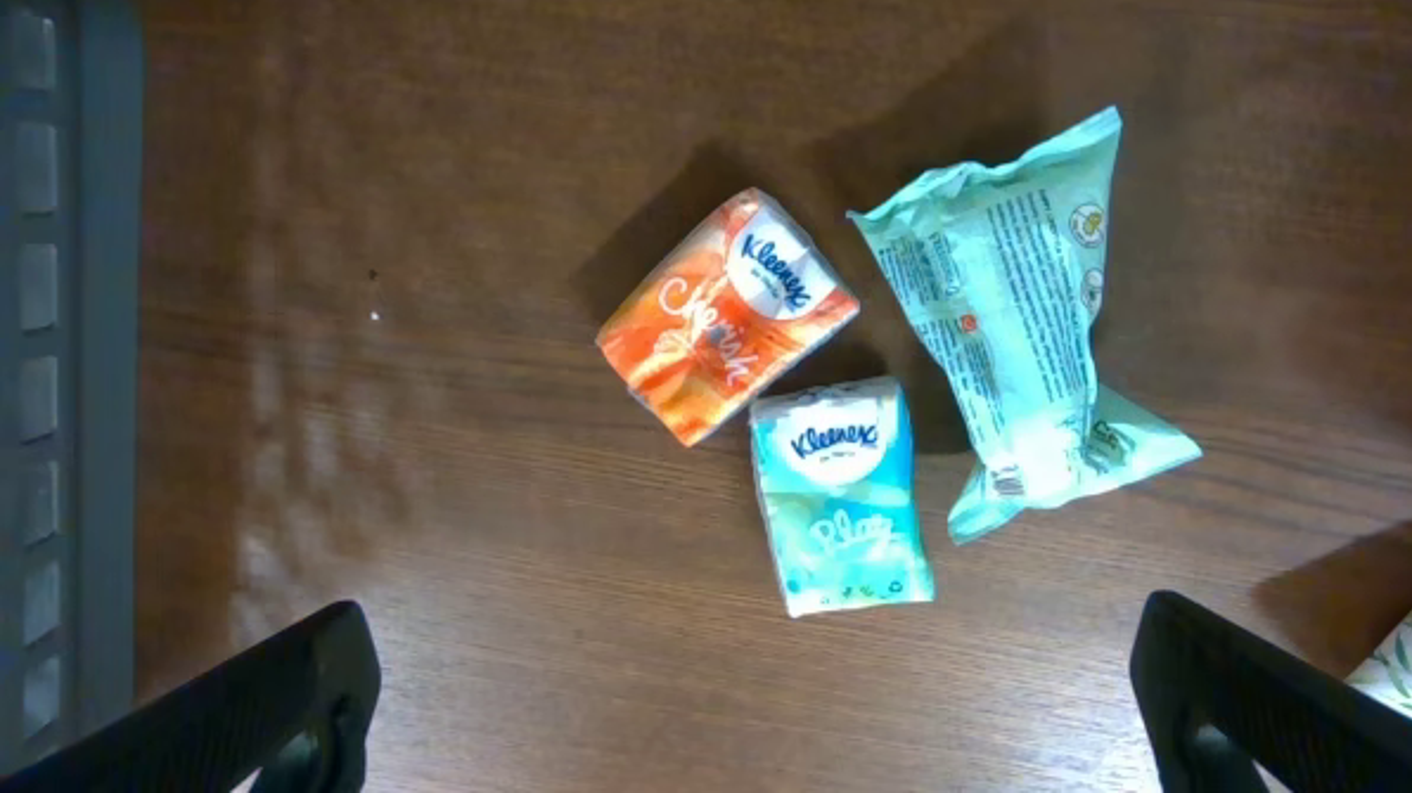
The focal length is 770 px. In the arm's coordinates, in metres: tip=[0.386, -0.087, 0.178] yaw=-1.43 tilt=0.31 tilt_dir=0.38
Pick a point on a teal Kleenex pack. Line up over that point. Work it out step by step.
Teal Kleenex pack: at (830, 429)
Where the gripper would land: (795, 393)
Gap right in the picture ≈ 0.012 m
Gap up in the picture ≈ -0.011 m
Picture right, in the arm's axes = (cos(yaw), sin(yaw)) = (cos(-1.43), sin(-1.43)) = (0.140, -0.990)
Picture up, in the arm's axes = (-sin(yaw), cos(yaw)) = (0.990, 0.140)
Move = gap right × picture right + gap up × picture up = 0.012 × (0.140, -0.990) + (-0.011) × (0.990, 0.140) = (-0.009, -0.013) m
Target = tip + move = (0.386, -0.087) + (-0.009, -0.013) = (0.377, -0.100) m
Length of the move = √((-0.009)² + (-0.013)²) = 0.016 m
Lined up before moving (within 0.02 m)? 0.016 < 0.02, so yes
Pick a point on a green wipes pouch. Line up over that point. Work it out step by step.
Green wipes pouch: at (986, 237)
Where the gripper would land: (795, 393)
Gap right in the picture ≈ 0.055 m
Gap up in the picture ≈ 0.051 m
Picture right, in the arm's axes = (cos(yaw), sin(yaw)) = (cos(-1.43), sin(-1.43)) = (0.140, -0.990)
Picture up, in the arm's axes = (-sin(yaw), cos(yaw)) = (0.990, 0.140)
Move = gap right × picture right + gap up × picture up = 0.055 × (0.140, -0.990) + 0.051 × (0.990, 0.140) = (0.058, -0.047) m
Target = tip + move = (0.386, -0.087) + (0.058, -0.047) = (0.444, -0.134) m
Length of the move = √(0.058² + (-0.047)²) = 0.075 m
Lined up before moving (within 0.02 m)? 0.075 ≥ 0.02, so no
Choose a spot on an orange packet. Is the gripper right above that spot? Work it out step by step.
Orange packet: at (740, 304)
Where the gripper would land: (795, 393)
Gap right in the picture ≈ -0.018 m
Gap up in the picture ≈ 0.030 m
Picture right, in the arm's axes = (cos(yaw), sin(yaw)) = (cos(-1.43), sin(-1.43)) = (0.140, -0.990)
Picture up, in the arm's axes = (-sin(yaw), cos(yaw)) = (0.990, 0.140)
Move = gap right × picture right + gap up × picture up = -0.018 × (0.140, -0.990) + 0.030 × (0.990, 0.140) = (0.027, 0.022) m
Target = tip + move = (0.386, -0.087) + (0.027, 0.022) = (0.413, -0.065) m
Length of the move = √(0.027² + 0.022²) = 0.035 m
Lined up (within 0.02 m)? 0.035 ≥ 0.02, so no
